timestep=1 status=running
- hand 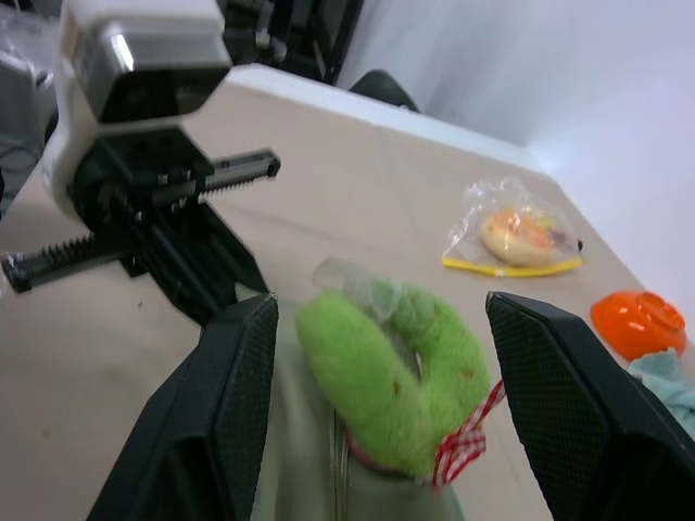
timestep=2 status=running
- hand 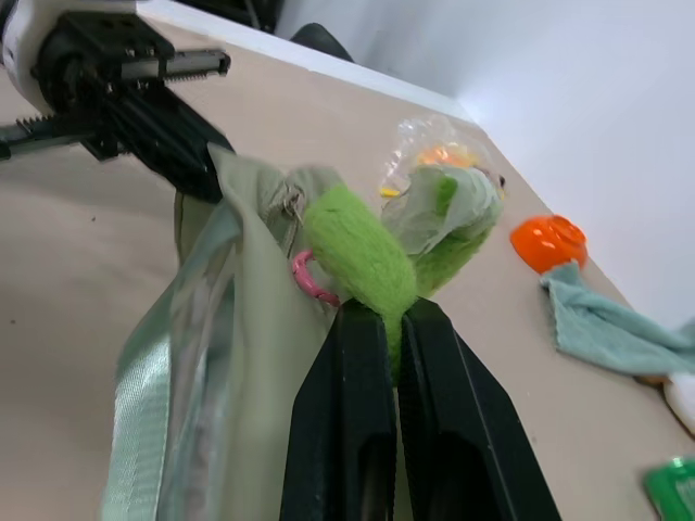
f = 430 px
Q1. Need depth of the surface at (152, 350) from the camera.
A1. 16.7 centimeters

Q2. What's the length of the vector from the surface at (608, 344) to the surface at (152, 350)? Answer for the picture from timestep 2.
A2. 49.8 centimeters

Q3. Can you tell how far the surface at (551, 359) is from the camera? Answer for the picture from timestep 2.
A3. 44.5 centimeters

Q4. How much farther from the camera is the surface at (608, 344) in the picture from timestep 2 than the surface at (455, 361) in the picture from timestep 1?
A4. 34.3 centimeters

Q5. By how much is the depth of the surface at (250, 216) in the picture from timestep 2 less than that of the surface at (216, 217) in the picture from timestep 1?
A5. 3.7 centimeters

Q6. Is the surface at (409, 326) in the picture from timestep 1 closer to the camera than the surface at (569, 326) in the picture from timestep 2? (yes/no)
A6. yes

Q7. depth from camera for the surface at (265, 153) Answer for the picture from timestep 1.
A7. 19.8 centimeters

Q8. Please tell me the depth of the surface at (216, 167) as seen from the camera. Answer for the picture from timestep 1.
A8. 17.4 centimeters

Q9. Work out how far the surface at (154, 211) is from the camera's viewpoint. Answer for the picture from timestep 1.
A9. 15.9 centimeters

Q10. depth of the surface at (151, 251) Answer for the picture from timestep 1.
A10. 15.8 centimeters

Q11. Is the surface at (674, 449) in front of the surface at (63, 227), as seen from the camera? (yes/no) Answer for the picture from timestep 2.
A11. no

